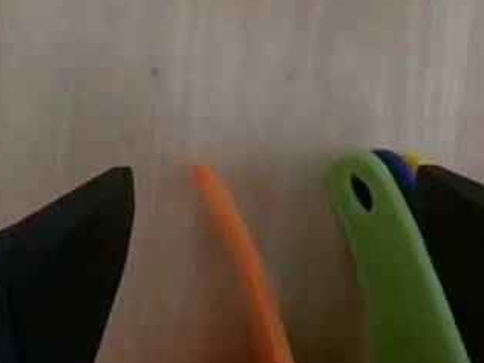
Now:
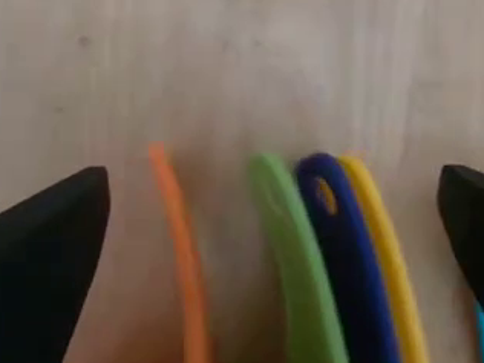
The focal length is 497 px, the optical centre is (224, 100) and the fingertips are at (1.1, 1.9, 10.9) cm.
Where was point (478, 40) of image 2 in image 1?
out of view
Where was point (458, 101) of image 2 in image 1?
out of view
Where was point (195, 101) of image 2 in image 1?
[263, 130]
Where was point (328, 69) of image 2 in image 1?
[385, 100]
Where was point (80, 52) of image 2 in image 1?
[151, 84]
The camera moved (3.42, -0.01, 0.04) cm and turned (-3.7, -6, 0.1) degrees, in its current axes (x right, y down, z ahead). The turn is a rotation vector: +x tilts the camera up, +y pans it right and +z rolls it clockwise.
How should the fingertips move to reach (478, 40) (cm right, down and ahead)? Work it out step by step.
In image 1: out of view, so can't triangulate
Depth by eye ≈ 14.9 cm
Right of the camera = (x − centre x) × depth ÷ focal length = (478 − 224) × 14.9 ÷ 497 = 7.6 cm
Down from the camera = (y − centre y) × depth ÷ focal length = (40 − 100) × 14.9 ÷ 497 = -1.8 cm
From the fingertips = (right, down, depth) − fingertips = (7.6, -1.8, 14.9) − (1.1, 1.9, 10.9) = (6.5, -3.7, 4.0) cm
Between the fingers? no
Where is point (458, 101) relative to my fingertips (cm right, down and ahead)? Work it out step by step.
In image 1: out of view, so can't triangulate
Depth by eye ≈ 14.9 cm
Right of the camera = (x − centre x) × depth ÷ focal length = (458 − 224) × 14.9 ÷ 497 = 7.0 cm
Down from the camera = (y − centre y) × depth ÷ focal length = (101 − 100) × 14.9 ÷ 497 = 0.0 cm
From the fingertips = (right, down, depth) − fingertips = (7.0, 0.0, 14.9) − (1.1, 1.9, 10.9) = (5.9, -1.9, 4.0) cm
Between the fingers? no
